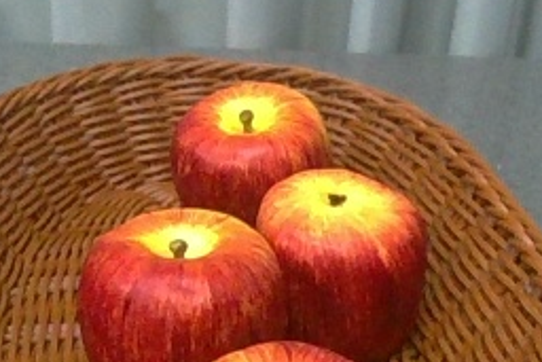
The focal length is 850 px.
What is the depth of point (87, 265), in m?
0.28
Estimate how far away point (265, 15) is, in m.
0.68
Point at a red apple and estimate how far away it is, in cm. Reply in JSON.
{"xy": [248, 134], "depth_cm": 35.3}
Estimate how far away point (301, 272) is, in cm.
29.8
